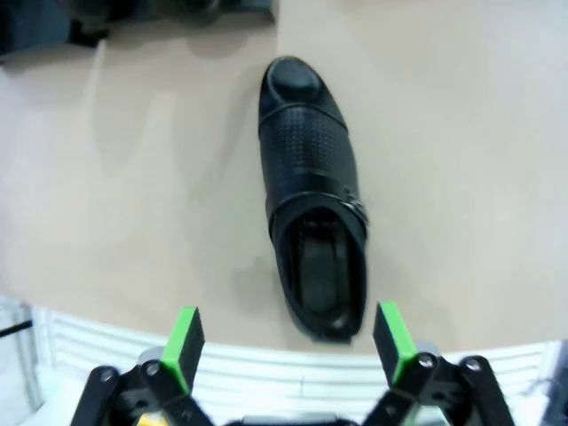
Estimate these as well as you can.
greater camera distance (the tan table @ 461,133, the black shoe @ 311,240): The tan table
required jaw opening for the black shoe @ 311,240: 7.7 cm
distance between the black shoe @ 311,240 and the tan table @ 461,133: 22.3 cm
